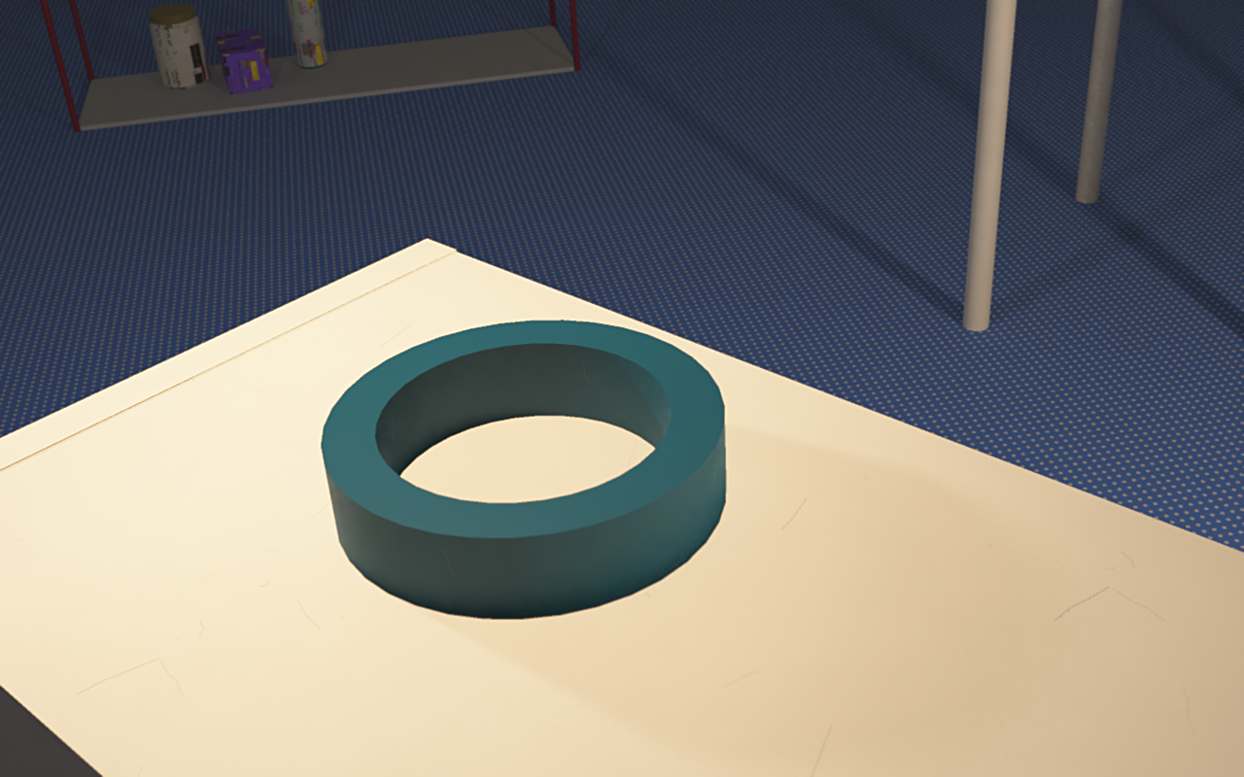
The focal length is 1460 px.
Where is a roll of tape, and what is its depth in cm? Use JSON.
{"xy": [535, 537], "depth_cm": 33.1}
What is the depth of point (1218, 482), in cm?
134.2
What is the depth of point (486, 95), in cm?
234.3
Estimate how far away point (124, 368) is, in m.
1.639
